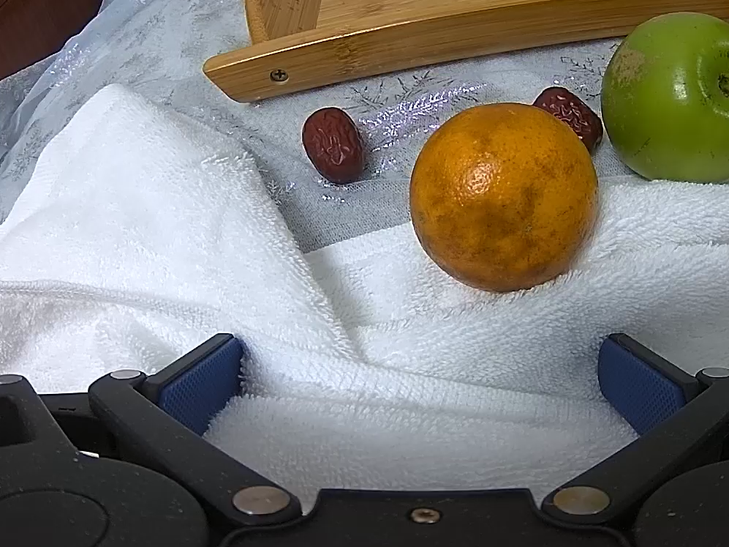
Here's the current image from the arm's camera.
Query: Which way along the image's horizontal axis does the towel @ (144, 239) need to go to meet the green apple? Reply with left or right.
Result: right
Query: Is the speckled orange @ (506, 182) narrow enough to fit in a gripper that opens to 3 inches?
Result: yes
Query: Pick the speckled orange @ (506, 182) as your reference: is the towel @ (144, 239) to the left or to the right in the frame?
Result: left
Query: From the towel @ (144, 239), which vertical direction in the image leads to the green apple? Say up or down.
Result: up
